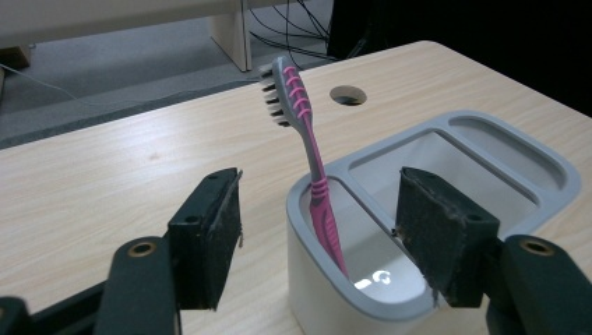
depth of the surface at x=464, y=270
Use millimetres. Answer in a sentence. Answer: The distance from the camera to the surface at x=464, y=270 comes out to 70 mm.
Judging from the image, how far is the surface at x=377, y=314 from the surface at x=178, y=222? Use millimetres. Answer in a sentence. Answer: Going straight from the surface at x=377, y=314 to the surface at x=178, y=222 covers 76 mm.
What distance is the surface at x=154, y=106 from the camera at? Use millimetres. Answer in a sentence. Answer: The photo places the surface at x=154, y=106 at a depth of 1412 mm.
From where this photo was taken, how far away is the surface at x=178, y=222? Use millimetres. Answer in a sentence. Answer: The camera sees the surface at x=178, y=222 at a depth of 69 mm.
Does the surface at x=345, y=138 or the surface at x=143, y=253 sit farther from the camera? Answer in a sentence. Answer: Between the surface at x=143, y=253 and the surface at x=345, y=138, the one that lies farther from the camera is the surface at x=345, y=138.
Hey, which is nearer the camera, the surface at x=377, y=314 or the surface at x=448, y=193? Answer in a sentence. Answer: Weighing the surface at x=377, y=314 against the surface at x=448, y=193 for camera distance, the nearer is the surface at x=448, y=193.
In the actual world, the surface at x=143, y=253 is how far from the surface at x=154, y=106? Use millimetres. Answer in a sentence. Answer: As the crow flies, the surface at x=143, y=253 to the surface at x=154, y=106 is 1518 mm.
